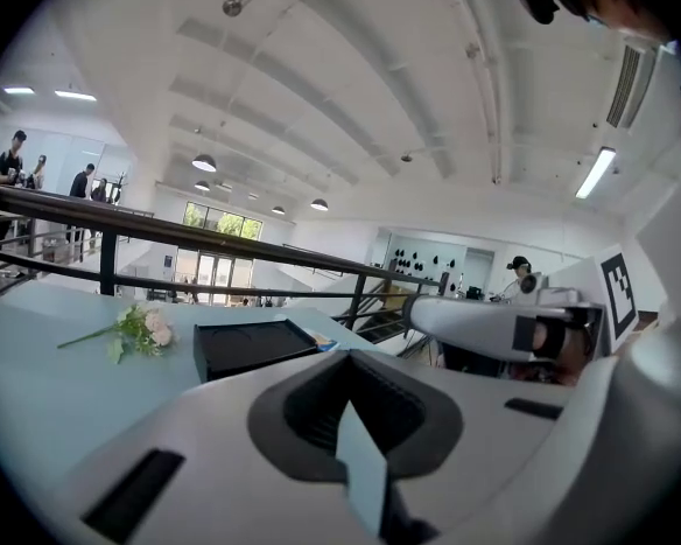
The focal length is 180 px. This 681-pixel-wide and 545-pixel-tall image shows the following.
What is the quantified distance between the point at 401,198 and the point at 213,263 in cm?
613.1

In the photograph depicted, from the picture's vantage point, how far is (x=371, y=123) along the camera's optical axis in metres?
2.719

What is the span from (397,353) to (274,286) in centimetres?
493.2

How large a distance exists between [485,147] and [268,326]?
388.9 centimetres

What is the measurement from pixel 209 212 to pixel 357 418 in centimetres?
644.3

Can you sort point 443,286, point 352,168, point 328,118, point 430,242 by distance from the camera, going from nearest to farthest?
point 328,118
point 443,286
point 352,168
point 430,242

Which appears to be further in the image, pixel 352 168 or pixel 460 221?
pixel 352 168

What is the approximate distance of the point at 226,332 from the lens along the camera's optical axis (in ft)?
1.114

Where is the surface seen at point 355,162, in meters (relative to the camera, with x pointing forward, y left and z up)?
(4.181, -0.371, 2.905)

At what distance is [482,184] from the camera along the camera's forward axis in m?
3.143

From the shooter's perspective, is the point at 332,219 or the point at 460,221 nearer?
the point at 460,221

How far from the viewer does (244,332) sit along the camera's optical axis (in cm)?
36.5

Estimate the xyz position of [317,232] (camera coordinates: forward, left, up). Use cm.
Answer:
(592.0, 78.4, 135.9)

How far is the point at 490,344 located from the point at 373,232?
500.2cm

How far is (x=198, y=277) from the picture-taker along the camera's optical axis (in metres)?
4.881

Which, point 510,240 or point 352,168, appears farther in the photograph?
point 352,168

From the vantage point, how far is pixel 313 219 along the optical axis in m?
6.090

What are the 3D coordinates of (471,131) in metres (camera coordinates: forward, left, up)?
(1.966, -2.138, 2.309)

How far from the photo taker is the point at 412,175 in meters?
4.010

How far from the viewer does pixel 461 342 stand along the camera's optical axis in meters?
0.085

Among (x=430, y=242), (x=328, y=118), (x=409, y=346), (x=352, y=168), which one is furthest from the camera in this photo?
(x=430, y=242)

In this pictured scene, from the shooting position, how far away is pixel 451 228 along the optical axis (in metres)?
3.519

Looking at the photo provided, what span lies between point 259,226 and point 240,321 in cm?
617.6
